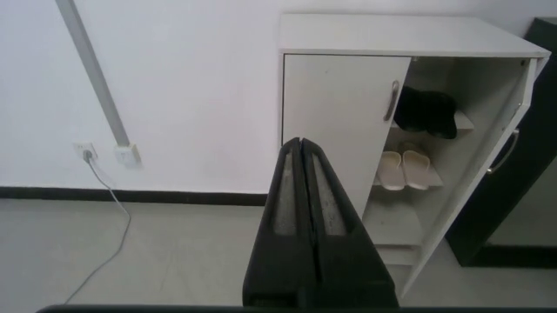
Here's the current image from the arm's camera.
Could you estimate how far pixel (510, 245) is from the camera in millimeters? 976 millimetres
Looking at this photo, what's the depth of pixel (267, 37) in millimeters? 753 millimetres
What's the distance from my viewpoint to pixel (24, 209) in millimeters? 1141 millimetres
From where the camera sits, does pixel (168, 97) lie nearer than pixel (351, 113)? nope
What's the depth to pixel (187, 136) in millimeters? 960 millimetres
How far is pixel (80, 84) from me, looking through this camera in millimeters? 850 millimetres
What's the length of the vector from pixel (80, 84) to pixel (267, 37) in millimeters? 577 millimetres
